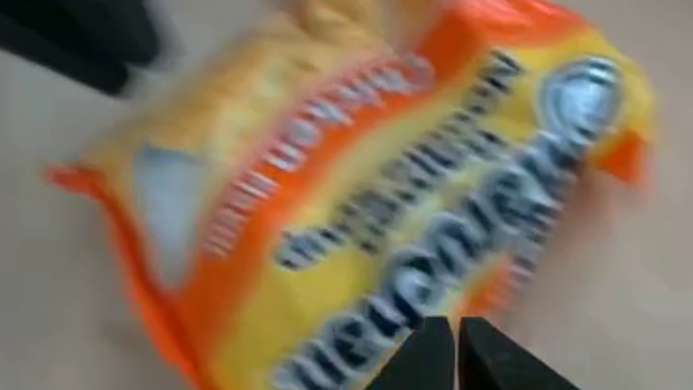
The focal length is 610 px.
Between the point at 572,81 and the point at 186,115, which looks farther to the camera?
the point at 186,115

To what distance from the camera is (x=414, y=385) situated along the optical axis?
0.076 m

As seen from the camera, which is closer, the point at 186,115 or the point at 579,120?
the point at 579,120

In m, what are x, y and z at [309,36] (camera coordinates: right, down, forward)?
(-0.009, -0.042, 0.171)

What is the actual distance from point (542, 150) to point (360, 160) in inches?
1.60

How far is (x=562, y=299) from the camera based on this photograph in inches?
5.72

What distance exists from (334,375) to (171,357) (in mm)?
42

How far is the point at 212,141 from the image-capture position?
15.7 cm

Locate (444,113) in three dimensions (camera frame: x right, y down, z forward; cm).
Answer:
(2.3, -1.8, 14.1)

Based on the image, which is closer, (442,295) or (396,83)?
(442,295)

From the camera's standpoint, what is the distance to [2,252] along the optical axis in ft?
0.621

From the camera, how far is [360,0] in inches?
6.68

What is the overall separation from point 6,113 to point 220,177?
10.0 cm

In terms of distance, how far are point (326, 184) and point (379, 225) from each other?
17mm

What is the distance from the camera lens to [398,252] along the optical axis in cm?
12.9

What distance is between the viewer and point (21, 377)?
172 millimetres

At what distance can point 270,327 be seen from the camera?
0.441 feet

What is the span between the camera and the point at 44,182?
0.196 m

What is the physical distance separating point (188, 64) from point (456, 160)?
10.5 cm

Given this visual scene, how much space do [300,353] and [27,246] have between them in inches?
4.04

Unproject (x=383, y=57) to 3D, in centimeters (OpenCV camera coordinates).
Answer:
(1.0, -3.4, 15.7)
